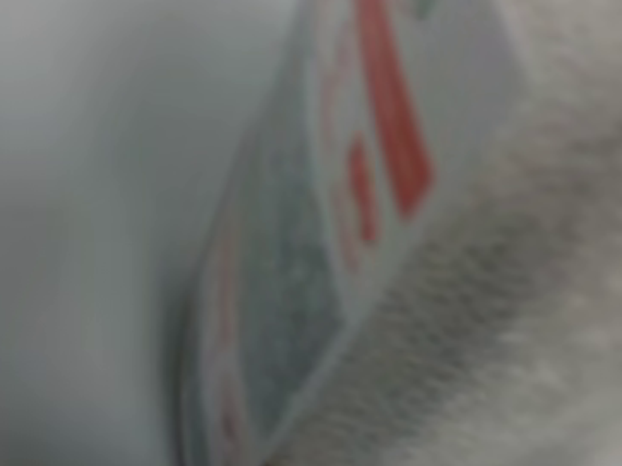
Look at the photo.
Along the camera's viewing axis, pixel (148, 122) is 16.5 cm out.
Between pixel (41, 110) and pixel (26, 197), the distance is 1.6 cm.
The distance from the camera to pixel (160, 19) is 17.7 cm.
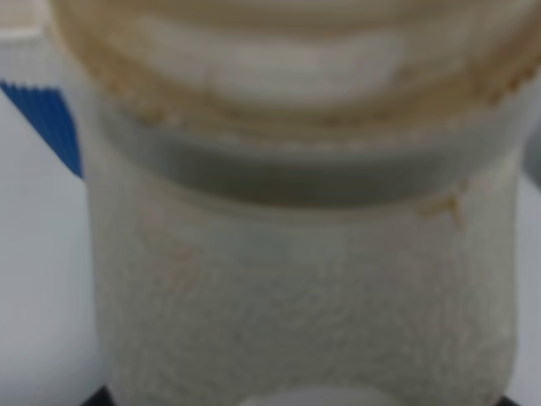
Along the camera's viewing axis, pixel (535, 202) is 18.4 cm out.
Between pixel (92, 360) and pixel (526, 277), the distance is 13.3 cm.
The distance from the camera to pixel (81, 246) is 18.2 cm.
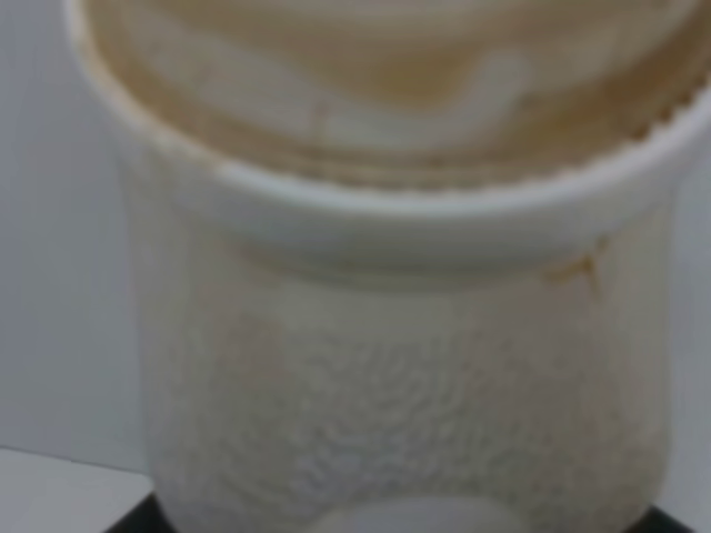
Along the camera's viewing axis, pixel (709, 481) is 31.1 cm out.
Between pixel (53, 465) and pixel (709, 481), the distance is 44.0 cm.
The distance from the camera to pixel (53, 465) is 50.9 cm.
